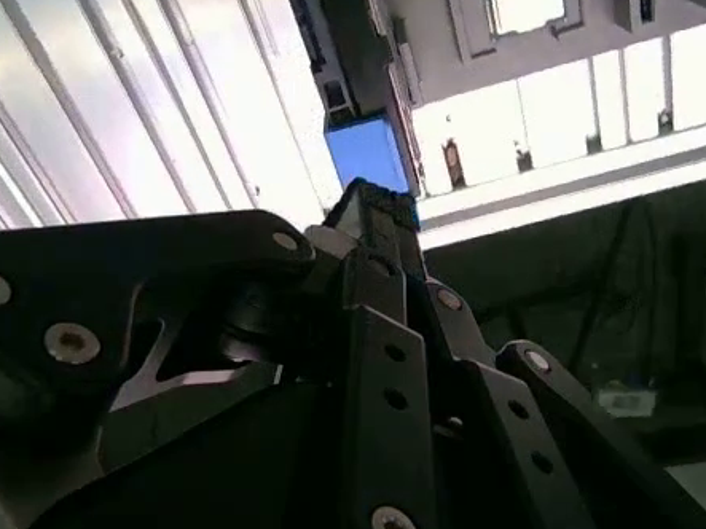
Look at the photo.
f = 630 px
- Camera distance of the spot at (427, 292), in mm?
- 130 mm from the camera.
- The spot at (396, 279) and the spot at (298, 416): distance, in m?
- The distance is about 0.045 m.
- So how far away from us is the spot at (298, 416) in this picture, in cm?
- Depth: 8.6 cm.
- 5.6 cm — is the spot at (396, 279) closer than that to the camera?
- No.
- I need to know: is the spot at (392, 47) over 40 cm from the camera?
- No.
